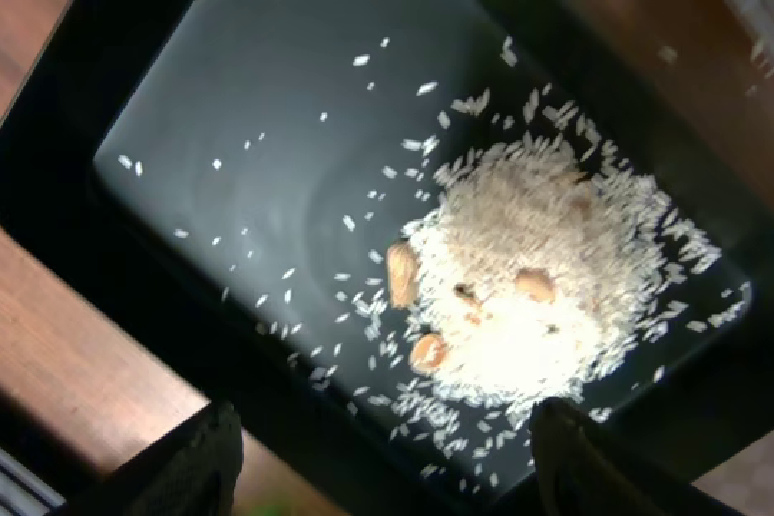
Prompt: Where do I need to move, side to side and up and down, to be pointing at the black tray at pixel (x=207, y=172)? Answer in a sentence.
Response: You'd go 2.9 in to the left and 0.7 in up.

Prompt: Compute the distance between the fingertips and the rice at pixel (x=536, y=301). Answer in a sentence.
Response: The gap is 4.4 in.

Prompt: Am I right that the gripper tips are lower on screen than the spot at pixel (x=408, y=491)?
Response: No.

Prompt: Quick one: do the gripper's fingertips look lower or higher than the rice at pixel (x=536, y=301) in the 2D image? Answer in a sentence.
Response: In the 2D image, the gripper's fingertips appear lower than the rice at pixel (x=536, y=301).

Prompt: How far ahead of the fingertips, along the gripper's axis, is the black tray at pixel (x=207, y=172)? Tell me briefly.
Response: Close to 4.8 in.

